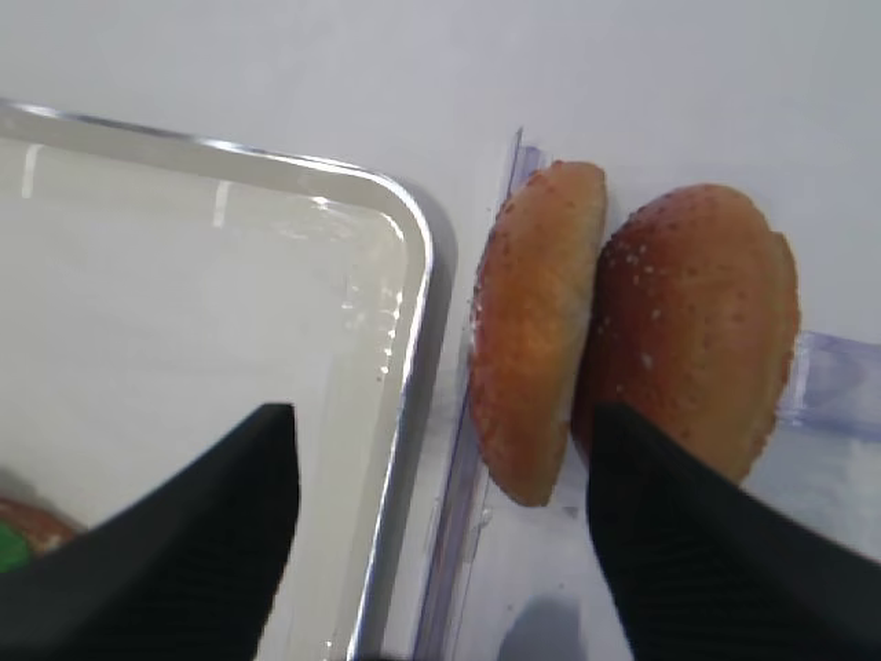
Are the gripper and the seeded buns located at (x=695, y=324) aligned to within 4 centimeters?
No

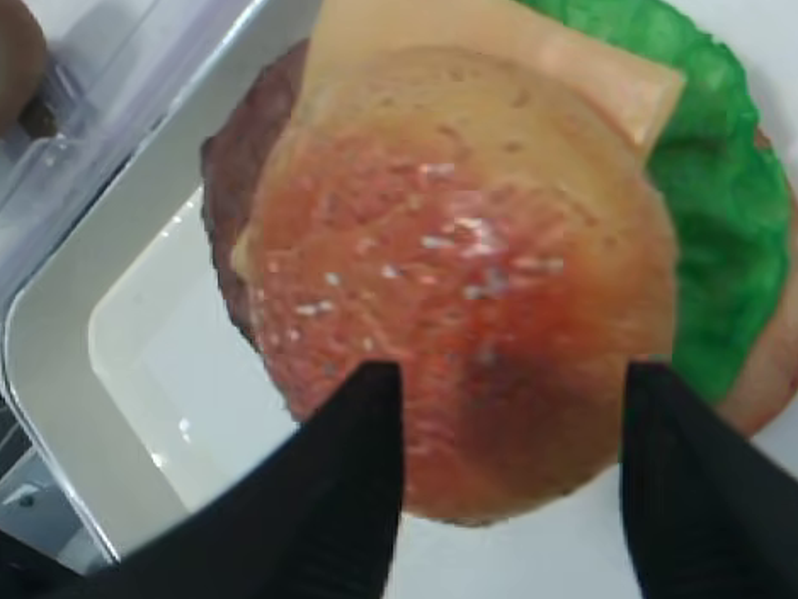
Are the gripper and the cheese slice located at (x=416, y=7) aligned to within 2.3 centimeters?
No

